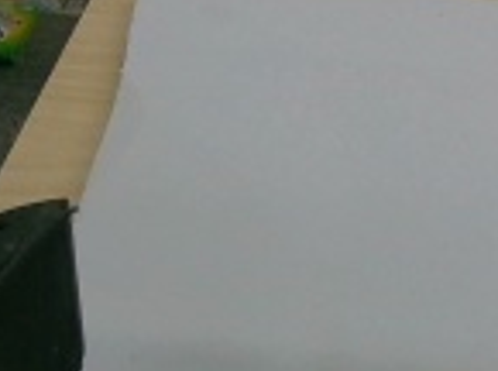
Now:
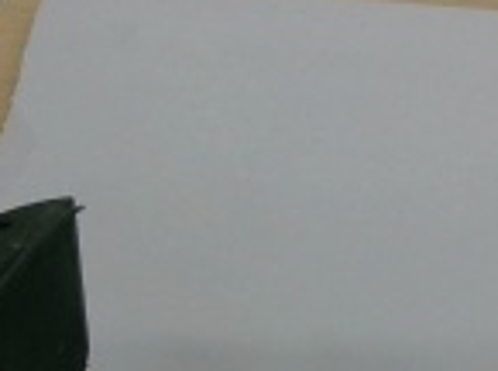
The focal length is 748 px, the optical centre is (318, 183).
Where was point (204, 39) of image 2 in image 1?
[293, 24]
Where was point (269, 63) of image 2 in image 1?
[355, 47]
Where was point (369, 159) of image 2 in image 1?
[453, 137]
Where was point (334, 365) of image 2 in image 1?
[430, 316]
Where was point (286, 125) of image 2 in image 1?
[374, 104]
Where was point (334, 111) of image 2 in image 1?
[419, 93]
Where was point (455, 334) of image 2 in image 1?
out of view
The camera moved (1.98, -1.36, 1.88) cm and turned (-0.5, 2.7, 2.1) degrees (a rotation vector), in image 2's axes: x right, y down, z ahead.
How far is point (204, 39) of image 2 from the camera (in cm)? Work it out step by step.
In image 1: (293, 24)
Lens distortion: small
With the camera's turn undone = (293, 24) rotated by (0.5, -2.7, -2.1) degrees = (252, 18)
Disparity in x = 252 - 204 = 48 px
Pixels from centre = 252 - 318 = -66 px
Depth = (focal length * move right - pixels from centre * move ahead) / disparity = (748 * 1.98 - (-66) * 1.88) / 48 = (1481.04 - (-124.08)) / 48 = 1605.12 / 48 = 33.4 cm
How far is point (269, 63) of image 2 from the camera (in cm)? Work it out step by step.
In image 1: (355, 47)
Lens distortion: small
With the camera's turn undone = (355, 47) rotated by (0.5, -2.7, -2.1) degrees = (315, 40)
Disparity in x = 315 - 269 = 46 px
Pixels from centre = 315 - 318 = -3 px
Depth = (focal length * move right - pixels from centre * move ahead) / disparity = (748 * 1.98 - (-3) * 1.88) / 46 = (1481.04 - (-5.64)) / 46 = 1486.68 / 46 = 32.3 cm
